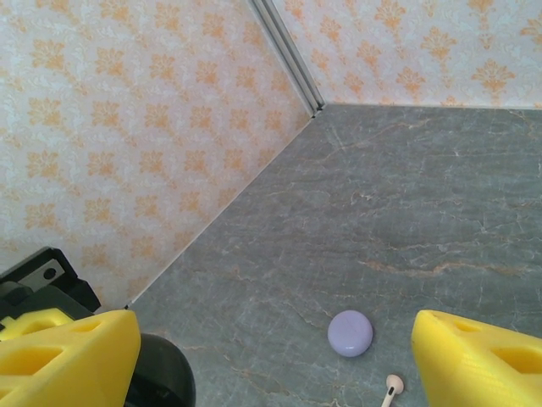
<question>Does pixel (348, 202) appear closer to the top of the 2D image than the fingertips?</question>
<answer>yes</answer>
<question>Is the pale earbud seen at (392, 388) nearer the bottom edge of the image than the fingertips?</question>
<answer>yes</answer>
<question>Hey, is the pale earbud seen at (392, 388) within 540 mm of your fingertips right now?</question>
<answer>yes</answer>
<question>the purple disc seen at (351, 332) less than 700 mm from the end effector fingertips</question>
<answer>yes</answer>
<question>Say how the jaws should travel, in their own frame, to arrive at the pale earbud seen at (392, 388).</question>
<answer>right: 109 mm / down: 218 mm / forward: 130 mm</answer>
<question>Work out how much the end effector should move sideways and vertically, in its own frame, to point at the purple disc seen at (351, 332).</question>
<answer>right: 81 mm / down: 208 mm</answer>
